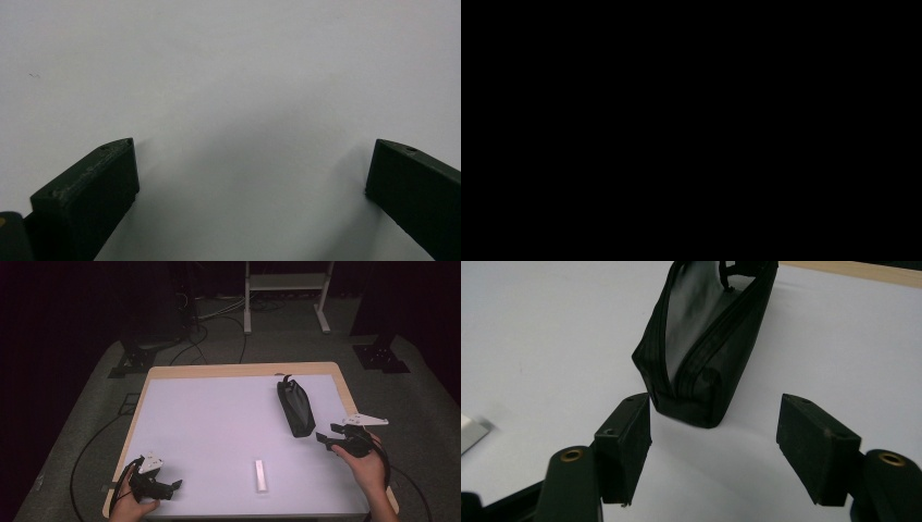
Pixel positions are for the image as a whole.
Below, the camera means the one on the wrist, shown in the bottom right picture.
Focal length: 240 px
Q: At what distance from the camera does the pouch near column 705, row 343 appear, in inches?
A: 5.7 in
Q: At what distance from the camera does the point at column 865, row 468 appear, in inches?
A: 2.5 in
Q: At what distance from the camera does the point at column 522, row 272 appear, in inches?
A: 14.9 in
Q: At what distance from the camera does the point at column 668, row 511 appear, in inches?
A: 5.9 in
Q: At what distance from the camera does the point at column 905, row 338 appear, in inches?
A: 8.8 in
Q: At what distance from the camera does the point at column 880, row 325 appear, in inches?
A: 9.3 in
